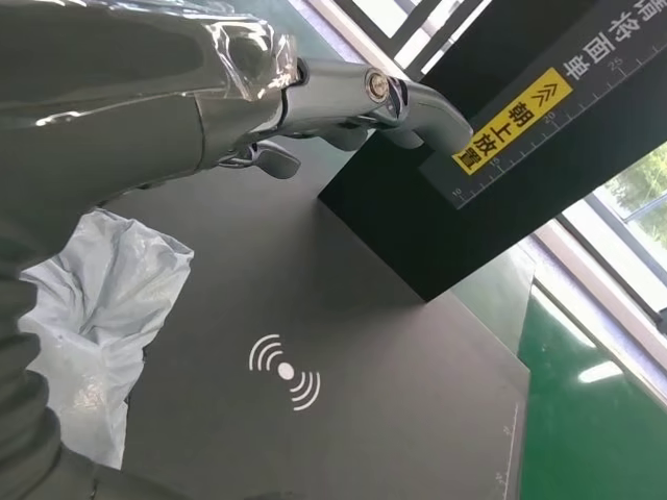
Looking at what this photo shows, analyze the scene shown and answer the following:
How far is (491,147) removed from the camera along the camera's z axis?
312mm

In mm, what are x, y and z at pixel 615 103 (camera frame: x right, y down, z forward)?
(174, -90, 267)

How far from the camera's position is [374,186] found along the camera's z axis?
0.370m

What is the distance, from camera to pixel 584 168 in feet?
0.963

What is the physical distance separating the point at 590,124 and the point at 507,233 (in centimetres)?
9.6

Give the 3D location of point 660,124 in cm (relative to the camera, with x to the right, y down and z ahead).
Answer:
(19.9, -7.7, 26.3)

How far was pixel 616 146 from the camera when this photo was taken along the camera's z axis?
279 mm

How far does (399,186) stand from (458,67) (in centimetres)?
10.0

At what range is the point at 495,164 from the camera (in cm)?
31.7

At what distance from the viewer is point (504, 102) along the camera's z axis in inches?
11.60

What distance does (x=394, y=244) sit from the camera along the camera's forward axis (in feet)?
1.282

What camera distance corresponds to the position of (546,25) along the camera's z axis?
10.38 inches

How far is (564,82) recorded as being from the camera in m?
0.274

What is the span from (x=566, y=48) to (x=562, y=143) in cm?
5.9

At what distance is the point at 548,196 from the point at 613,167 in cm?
4.4

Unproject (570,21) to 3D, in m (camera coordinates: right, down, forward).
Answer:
(0.141, -0.136, 0.258)
